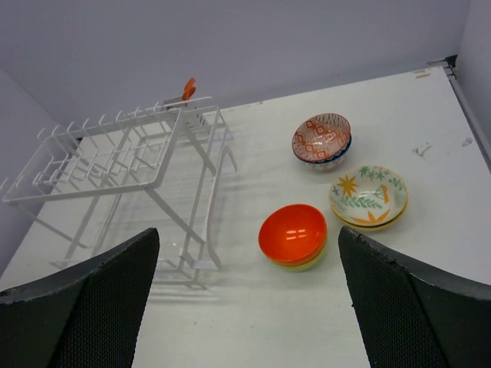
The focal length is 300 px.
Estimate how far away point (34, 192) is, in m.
0.910
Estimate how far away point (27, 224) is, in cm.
87.3
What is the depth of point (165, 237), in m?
0.660
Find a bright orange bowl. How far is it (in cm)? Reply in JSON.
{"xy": [294, 231], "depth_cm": 51.4}
